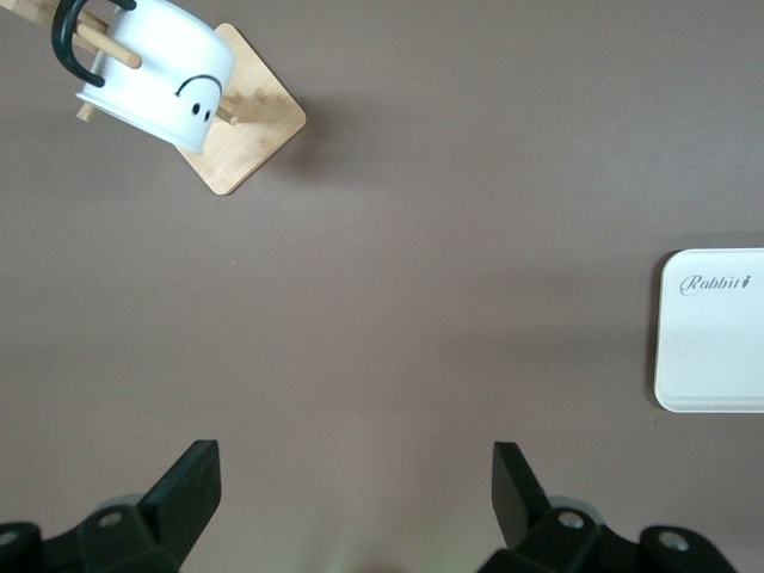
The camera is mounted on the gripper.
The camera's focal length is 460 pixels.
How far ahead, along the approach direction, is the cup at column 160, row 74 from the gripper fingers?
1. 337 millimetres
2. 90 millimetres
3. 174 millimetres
3
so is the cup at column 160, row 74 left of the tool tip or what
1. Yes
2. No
1
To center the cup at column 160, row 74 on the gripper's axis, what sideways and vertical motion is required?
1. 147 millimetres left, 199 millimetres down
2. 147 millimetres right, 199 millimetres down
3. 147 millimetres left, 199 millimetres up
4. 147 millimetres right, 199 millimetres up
3
